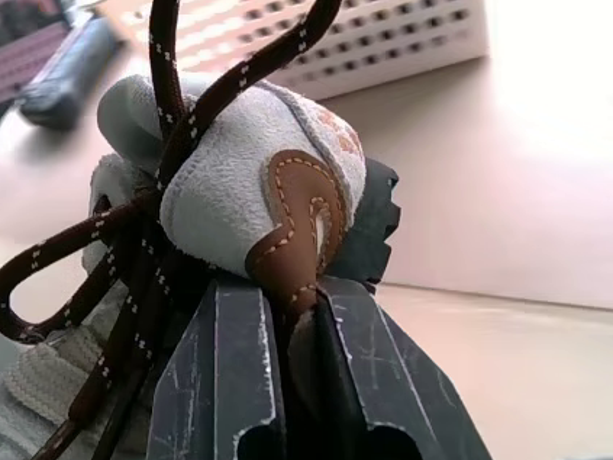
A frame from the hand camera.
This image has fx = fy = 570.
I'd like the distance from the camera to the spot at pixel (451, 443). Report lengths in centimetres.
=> Approximately 6.3 centimetres
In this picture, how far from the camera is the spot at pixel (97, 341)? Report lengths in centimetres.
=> Approximately 11.1 centimetres
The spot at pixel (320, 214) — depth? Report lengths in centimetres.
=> Approximately 9.8 centimetres
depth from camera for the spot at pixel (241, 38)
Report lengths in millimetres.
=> Approximately 344 millimetres
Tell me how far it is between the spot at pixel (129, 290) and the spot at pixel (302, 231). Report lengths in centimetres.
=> Approximately 3.6 centimetres
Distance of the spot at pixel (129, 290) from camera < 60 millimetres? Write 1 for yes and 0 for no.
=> 0
